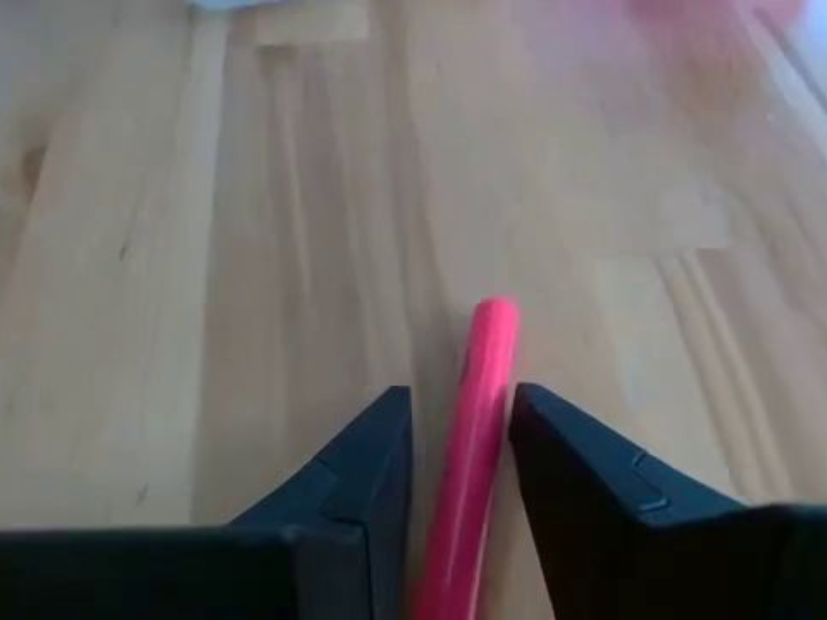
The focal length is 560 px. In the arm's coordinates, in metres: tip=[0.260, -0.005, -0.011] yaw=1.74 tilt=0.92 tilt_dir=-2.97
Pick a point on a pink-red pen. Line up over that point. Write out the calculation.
Pink-red pen: pixel (471, 414)
Spot straight below the gripper: (460, 407)
Gap right in the picture ~ 0.001 m
Gap up in the picture ~ -0.003 m
Picture right, in the arm's axes = (cos(yaw), sin(yaw)) = (cos(1.74), sin(1.74)) = (-0.168, 0.986)
Picture up, in the arm's axes = (-sin(yaw), cos(yaw)) = (-0.986, -0.168)
Move = gap right * picture right + gap up * picture up = 0.001 * (-0.168, 0.986) + (-0.003) * (-0.986, -0.168) = (0.003, 0.001) m
Goal = tip + move = (0.260, -0.005) + (0.003, 0.001) = (0.263, -0.004) m
Length of the move = sqrt(0.003**2 + 0.001**2) = 0.003 m
Lined up already (within 0.02 m)? 0.003 < 0.02, so yes
